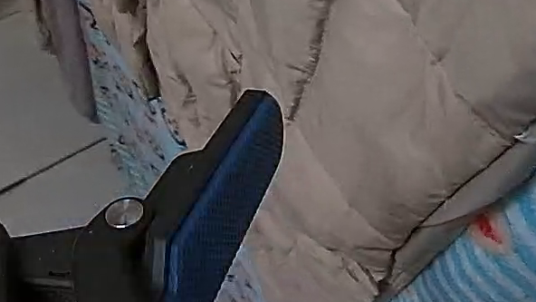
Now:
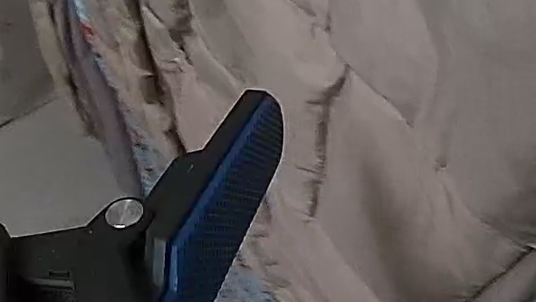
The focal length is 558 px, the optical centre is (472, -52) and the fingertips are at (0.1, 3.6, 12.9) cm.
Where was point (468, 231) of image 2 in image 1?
[455, 126]
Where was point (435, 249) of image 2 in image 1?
[418, 145]
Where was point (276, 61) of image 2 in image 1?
out of view
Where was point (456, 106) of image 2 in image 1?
[464, 0]
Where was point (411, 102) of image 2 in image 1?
out of view
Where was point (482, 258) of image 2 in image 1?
[464, 154]
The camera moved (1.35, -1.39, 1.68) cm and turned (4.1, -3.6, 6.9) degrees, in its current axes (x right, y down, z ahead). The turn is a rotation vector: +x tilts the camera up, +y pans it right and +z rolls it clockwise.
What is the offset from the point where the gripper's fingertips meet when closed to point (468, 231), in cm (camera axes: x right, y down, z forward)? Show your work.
In image 1: (455, 126)
Lens distortion: too large to triangulate
Depth by eye ≈ 13.7 cm
Right of the camera ≈ -0.1 cm
Down from the camera ≈ 7.7 cm
Offset = (right, down, depth) - fingertips = (-0.1, 7.7, 13.7) - (0.1, 3.6, 12.9) = (-0.2, 4.1, 0.8) cm
Would the fingertips close on that exact spot? no
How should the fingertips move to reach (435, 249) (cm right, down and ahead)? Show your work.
In image 1: (418, 145)
Lens distortion: too large to triangulate
Depth by eye ≈ 15.1 cm
Right of the camera ≈ -1.1 cm
Down from the camera ≈ 9.1 cm
Offset = (right, down, depth) - fingertips = (-1.1, 9.1, 15.1) - (0.1, 3.6, 12.9) = (-1.2, 5.5, 2.2) cm
Would the fingertips close on that exact spot? no
